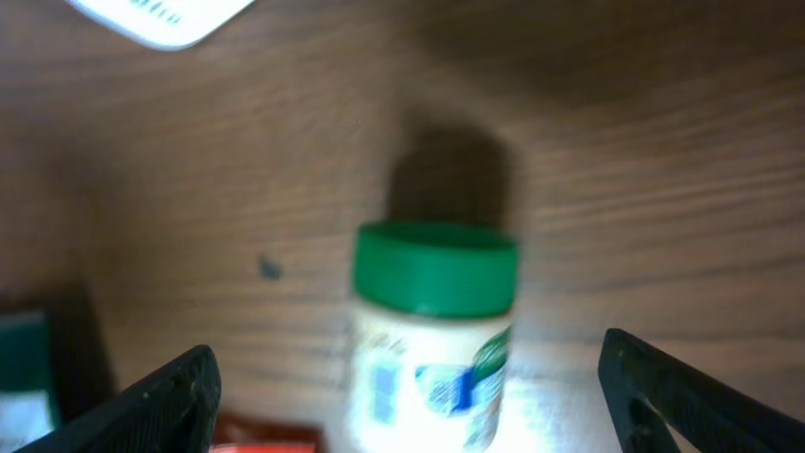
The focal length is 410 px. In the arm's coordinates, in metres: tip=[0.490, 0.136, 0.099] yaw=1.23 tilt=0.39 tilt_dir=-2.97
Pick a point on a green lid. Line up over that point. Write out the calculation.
Green lid: pixel (434, 268)
Going straight down, the gripper lands at: (423, 319)
Gap right in the image ≈ 0.003 m
Gap up in the image ≈ 0.017 m
Image right, in the arm's axes = (cos(yaw), sin(yaw)) = (cos(1.23), sin(1.23)) = (0.334, 0.942)
Image up, in the arm's axes = (-sin(yaw), cos(yaw)) = (-0.942, 0.334)
Move = gap right × image right + gap up × image up = 0.003 × (0.334, 0.942) + 0.017 × (-0.942, 0.334) = (-0.015, 0.009) m
Goal = tip + move = (0.490, 0.136) + (-0.015, 0.009) = (0.475, 0.145) m
Length of the move = √((-0.015)² + 0.009²) = 0.017 m
Lined up to begin with (within 0.02 m)? 0.017 < 0.02, so yes
